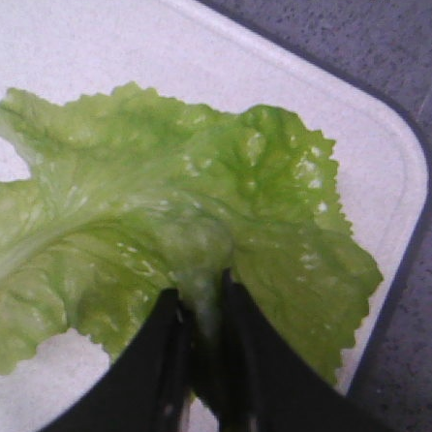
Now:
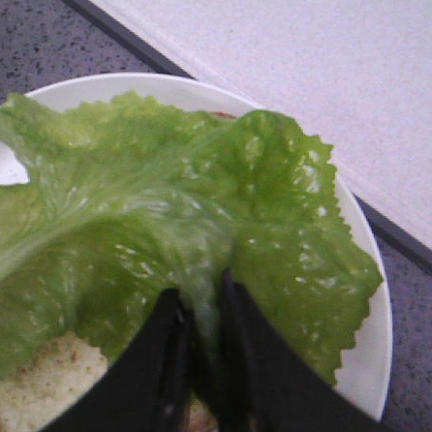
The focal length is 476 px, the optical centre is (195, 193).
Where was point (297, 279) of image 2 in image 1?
moved
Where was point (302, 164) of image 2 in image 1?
moved
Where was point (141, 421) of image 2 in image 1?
on the gripper
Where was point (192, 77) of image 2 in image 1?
out of view
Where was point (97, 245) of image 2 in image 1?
moved
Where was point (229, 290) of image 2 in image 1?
on the gripper
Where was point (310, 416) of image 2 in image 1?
on the gripper
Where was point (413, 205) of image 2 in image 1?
out of view
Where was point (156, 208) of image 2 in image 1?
moved
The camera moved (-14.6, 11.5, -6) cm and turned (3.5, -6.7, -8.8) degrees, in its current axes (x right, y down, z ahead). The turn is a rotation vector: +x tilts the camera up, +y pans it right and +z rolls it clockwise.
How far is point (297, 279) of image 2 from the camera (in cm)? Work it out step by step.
Match in image 1: it moved, so can't triangulate
Estimated depth ~ 12.6 cm
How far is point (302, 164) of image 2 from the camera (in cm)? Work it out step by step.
Match in image 1: it moved, so can't triangulate
Estimated depth ~ 14.6 cm
